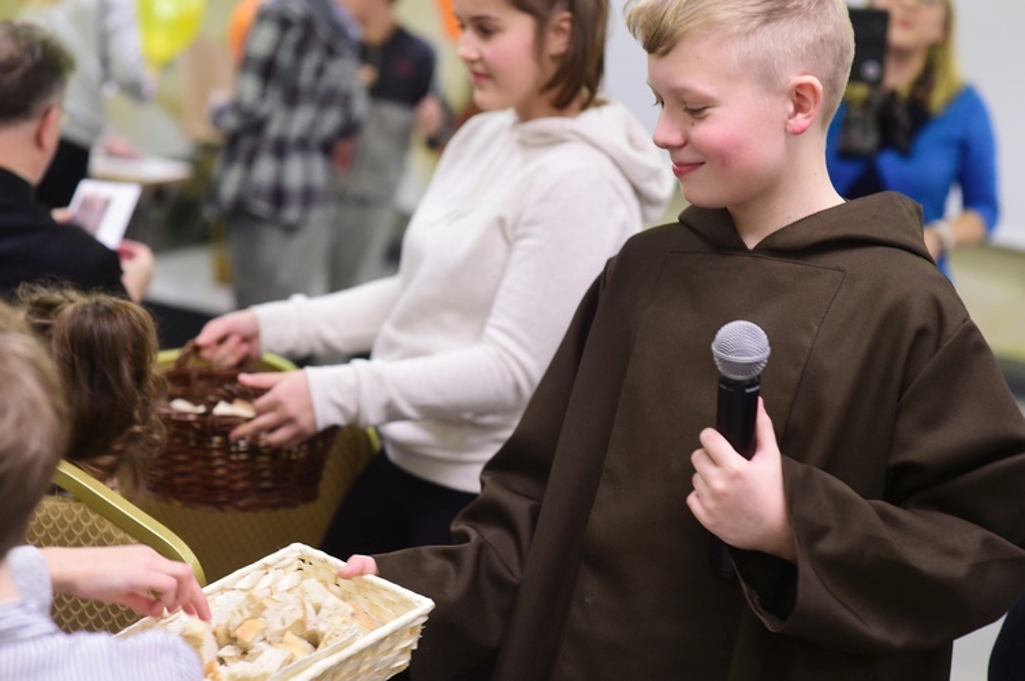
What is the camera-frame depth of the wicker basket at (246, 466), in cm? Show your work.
Edges: (161, 405), (318, 495)
Actual size parallel to the image plane: about 32.7 cm
Size in pixels = sqrt((318 - 161)^2 + (495 - 405)^2) = 181 px
Focal length: about 1270 px
Distance = focal length * actual size / size in pixels = 1270 * 32.7 / 181 = 229.4 cm
